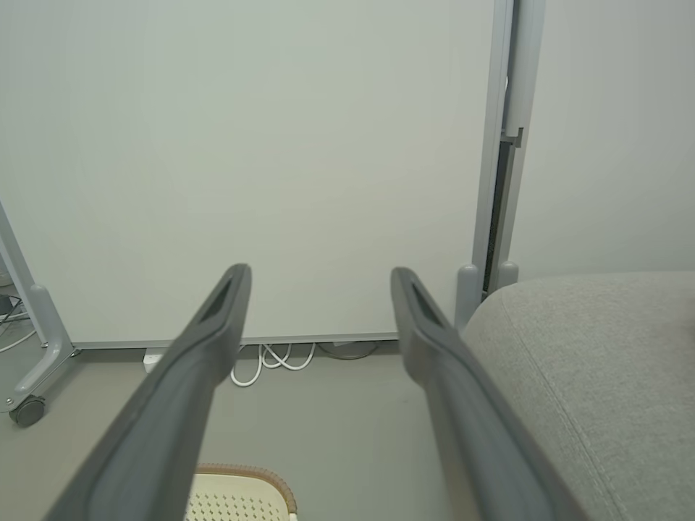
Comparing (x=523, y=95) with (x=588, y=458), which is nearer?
(x=588, y=458)

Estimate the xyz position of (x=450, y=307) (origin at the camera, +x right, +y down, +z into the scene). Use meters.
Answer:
(0.218, 0.101, 0.769)

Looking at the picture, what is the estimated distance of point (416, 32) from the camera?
1.827ft

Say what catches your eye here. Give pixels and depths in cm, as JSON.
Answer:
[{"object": "grey seat", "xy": [615, 384], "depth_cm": 28.8}]

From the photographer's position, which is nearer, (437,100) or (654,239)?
(437,100)

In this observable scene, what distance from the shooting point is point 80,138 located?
0.612 m

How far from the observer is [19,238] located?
0.694 m

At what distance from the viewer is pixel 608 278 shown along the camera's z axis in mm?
443

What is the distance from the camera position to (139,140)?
0.617m

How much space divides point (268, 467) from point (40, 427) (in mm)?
515

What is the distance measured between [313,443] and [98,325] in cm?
57.3

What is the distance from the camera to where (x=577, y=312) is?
0.380 meters

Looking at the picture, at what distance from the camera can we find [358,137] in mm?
623

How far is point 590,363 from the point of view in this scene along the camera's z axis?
1.030ft

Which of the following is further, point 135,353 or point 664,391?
point 135,353

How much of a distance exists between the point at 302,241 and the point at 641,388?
1.808 feet

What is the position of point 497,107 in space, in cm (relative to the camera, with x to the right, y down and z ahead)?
(25.2, -25.9, 60.6)

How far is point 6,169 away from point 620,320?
1.008 meters
